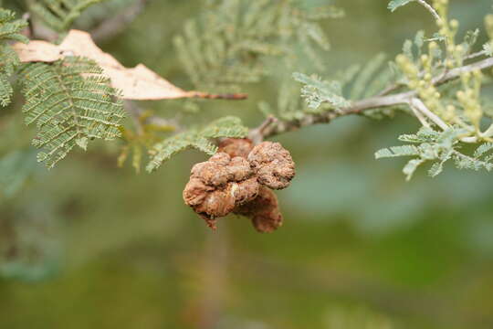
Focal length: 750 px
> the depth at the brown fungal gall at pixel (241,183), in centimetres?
The depth is 20.8 centimetres.
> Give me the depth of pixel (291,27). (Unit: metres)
About 0.308 metres from the camera.
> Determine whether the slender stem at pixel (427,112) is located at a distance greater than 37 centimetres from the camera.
No.
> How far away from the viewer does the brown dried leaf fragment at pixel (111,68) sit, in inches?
It's about 9.8 inches away.
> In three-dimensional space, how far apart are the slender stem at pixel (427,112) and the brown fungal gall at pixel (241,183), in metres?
Around 0.061 metres, point to point.
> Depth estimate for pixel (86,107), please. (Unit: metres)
0.220 metres or so.
